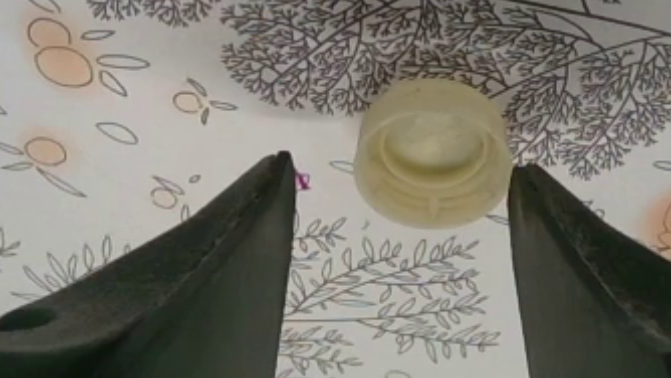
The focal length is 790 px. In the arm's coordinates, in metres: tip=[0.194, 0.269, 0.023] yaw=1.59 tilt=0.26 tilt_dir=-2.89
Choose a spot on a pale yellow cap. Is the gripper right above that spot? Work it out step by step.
Pale yellow cap: pixel (430, 149)
Where the gripper would land: (401, 165)
Error right in the image ≈ 0.005 m
Error up in the image ≈ 0.001 m
Image right, in the arm's axes = (cos(yaw), sin(yaw)) = (cos(1.59), sin(1.59)) = (-0.019, 1.000)
Image up, in the arm's axes = (-sin(yaw), cos(yaw)) = (-1.000, -0.019)
Move = error right × image right + error up × image up = 0.005 × (-0.019, 1.000) + 0.001 × (-1.000, -0.019) = (-0.001, 0.005) m
Goal = tip + move = (0.194, 0.269) + (-0.001, 0.005) = (0.193, 0.274) m
Length of the move = √((-0.001)² + 0.005²) = 0.005 m
Lined up (within 0.02 m)? 0.005 < 0.02, so yes
